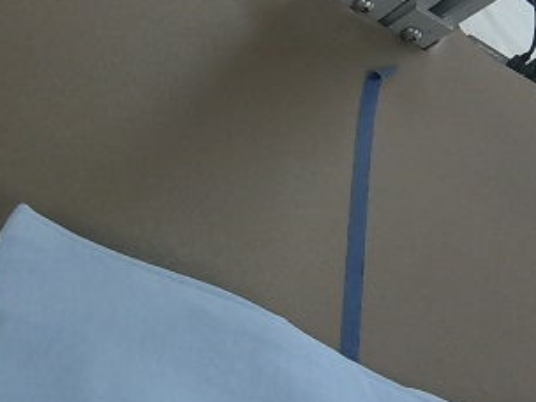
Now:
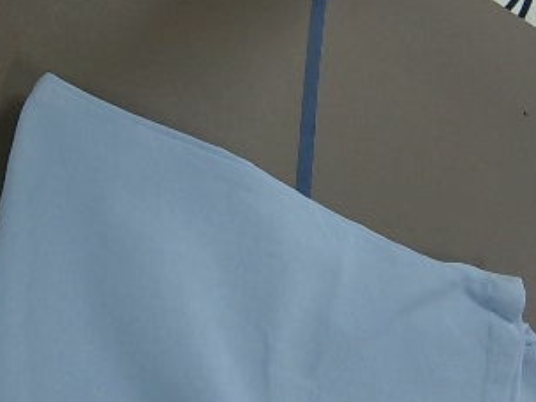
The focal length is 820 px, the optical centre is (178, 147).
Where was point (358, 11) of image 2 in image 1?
[414, 120]
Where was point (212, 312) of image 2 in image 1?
out of view
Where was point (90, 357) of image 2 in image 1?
out of view
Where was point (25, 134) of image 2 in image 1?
out of view
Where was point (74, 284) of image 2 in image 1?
out of view
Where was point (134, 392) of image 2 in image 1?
out of view
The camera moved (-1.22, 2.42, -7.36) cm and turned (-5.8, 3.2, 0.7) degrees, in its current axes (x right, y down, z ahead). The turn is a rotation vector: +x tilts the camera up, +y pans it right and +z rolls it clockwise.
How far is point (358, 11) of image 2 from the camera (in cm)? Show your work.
Match in image 1: (414, 120)
Lens distortion: small
Corrected for the turn = (414, 120) rotated by (5.8, -3.2, -0.7) degrees = (366, 35)
Shift in y = 35 - 11 = 24 px
Pixels from centre = 35 - 147 = -112 px
Depth = (focal length * move down - pixels from centre * move ahead) / shift = (820 * 2.42 - (-112) * (-7.36)) / 24 = (1984.4 - 824.32) / 24 = 1160.08 / 24 = 48.3 cm
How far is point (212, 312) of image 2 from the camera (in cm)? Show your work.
Match in image 1: out of view, so can't triangulate
Depth by eye: about 36.8 cm
